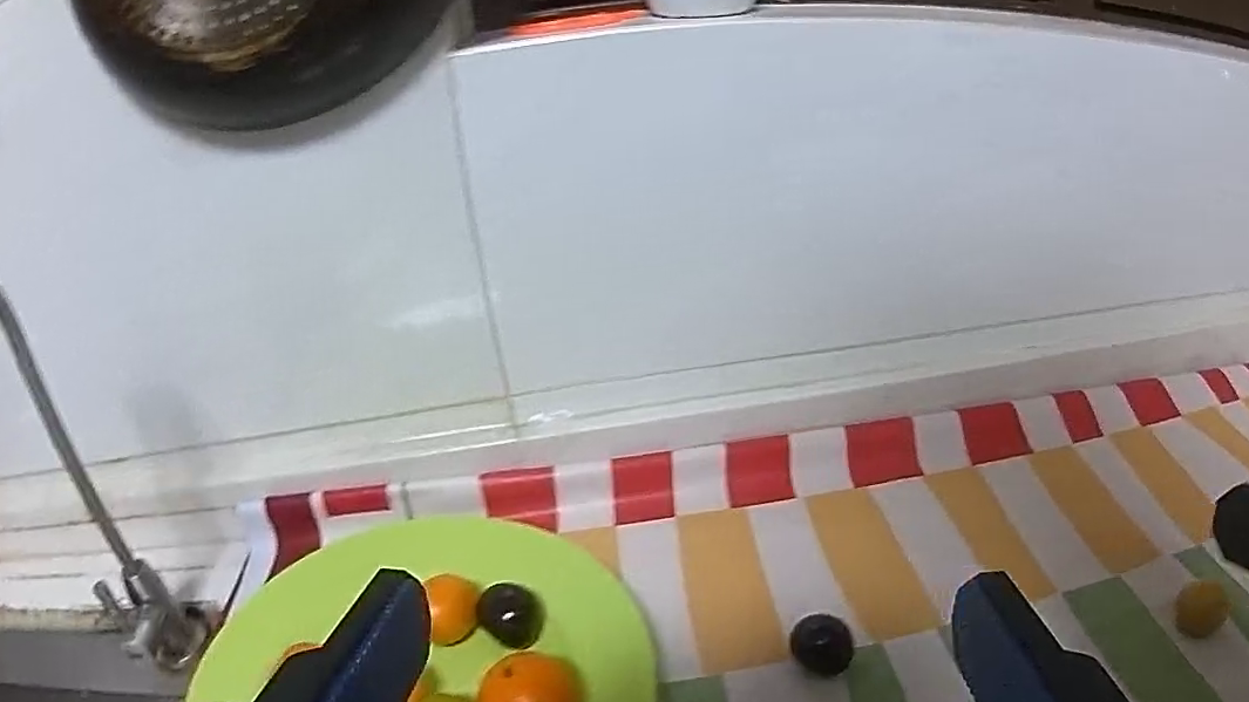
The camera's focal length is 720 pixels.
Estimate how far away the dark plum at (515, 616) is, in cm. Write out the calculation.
Actual size ≈ 3.2 cm
Edges: (483, 590), (540, 636)
Size in pixels = sqrt((540 - 483)^2 + (636 - 590)^2) = 73 px
Distance = focal length * actual size / size in pixels = 720 * 3.2 / 73 = 31.6 cm
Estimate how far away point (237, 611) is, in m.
0.300
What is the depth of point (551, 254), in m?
0.355
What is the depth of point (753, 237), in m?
0.369
